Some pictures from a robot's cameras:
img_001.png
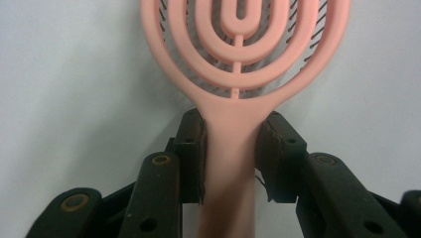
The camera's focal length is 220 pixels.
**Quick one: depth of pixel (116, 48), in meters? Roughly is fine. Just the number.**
0.11

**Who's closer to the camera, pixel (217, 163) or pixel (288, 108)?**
pixel (217, 163)

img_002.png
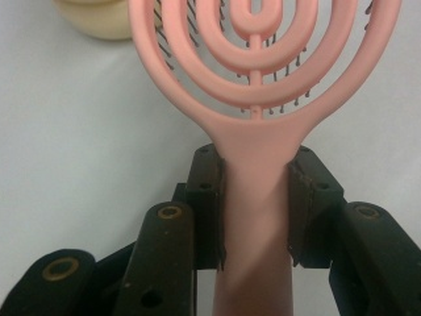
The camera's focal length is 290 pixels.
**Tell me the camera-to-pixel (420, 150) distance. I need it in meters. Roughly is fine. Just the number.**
0.15

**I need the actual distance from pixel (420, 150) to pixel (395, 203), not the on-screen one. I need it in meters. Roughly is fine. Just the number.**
0.03

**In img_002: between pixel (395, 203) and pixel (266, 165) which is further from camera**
pixel (395, 203)

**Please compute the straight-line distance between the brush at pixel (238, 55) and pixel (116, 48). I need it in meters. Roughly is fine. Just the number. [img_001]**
0.07

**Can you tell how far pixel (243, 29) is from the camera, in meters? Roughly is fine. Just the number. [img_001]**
0.08

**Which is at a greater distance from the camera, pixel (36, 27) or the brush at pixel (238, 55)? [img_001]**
pixel (36, 27)

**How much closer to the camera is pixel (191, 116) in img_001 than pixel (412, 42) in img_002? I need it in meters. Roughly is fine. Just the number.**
0.08

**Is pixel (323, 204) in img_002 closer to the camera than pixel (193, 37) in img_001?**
Yep

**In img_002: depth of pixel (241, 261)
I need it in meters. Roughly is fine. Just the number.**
0.09

